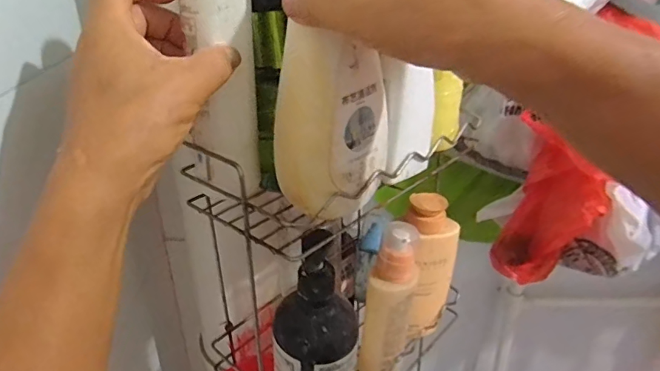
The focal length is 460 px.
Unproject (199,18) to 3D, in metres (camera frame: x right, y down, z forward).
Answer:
(-0.083, -0.104, 0.274)

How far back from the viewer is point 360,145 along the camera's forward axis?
12.51 inches

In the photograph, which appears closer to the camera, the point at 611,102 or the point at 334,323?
the point at 611,102

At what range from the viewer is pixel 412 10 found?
213 millimetres

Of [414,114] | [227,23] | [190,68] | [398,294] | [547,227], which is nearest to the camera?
[190,68]

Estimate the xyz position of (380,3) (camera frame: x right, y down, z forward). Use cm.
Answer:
(2.2, -8.5, 21.6)

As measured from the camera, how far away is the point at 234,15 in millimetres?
280

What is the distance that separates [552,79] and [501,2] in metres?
0.039

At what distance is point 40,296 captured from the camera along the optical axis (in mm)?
195

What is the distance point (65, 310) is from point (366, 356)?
327 millimetres

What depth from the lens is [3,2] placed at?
1.370 ft

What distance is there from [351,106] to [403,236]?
160 mm

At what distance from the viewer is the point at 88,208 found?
20.8cm

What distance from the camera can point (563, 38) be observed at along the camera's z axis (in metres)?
0.199

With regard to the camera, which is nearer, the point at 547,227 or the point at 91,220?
the point at 91,220

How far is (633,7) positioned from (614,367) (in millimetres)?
1145

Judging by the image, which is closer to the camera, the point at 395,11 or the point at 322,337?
the point at 395,11

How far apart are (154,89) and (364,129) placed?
0.143m

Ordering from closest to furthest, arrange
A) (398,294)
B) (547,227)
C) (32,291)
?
(32,291), (398,294), (547,227)

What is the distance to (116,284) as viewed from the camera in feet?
0.753

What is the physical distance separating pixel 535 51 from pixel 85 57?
220 mm

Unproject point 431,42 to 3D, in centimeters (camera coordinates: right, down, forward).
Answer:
(4.5, -6.6, 21.6)

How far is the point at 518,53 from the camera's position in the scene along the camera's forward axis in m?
0.205
